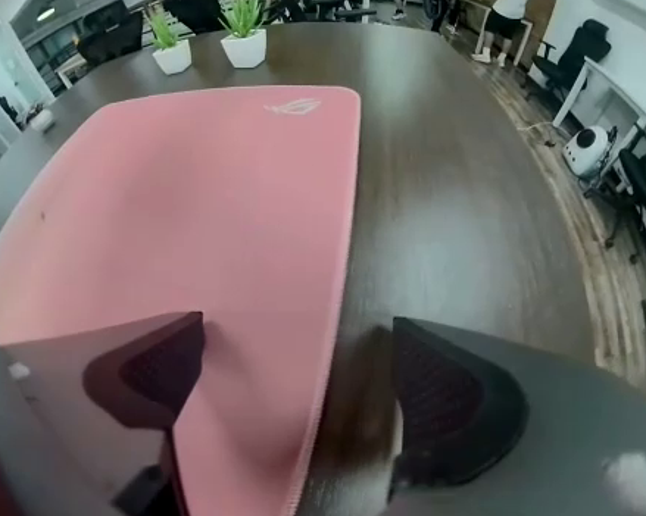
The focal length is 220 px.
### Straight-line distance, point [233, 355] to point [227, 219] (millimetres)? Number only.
82

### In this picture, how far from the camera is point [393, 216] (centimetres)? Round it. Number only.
14

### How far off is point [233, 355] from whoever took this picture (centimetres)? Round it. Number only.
11

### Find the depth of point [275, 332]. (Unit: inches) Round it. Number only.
4

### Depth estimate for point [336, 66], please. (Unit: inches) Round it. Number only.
9

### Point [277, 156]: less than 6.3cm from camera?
nope

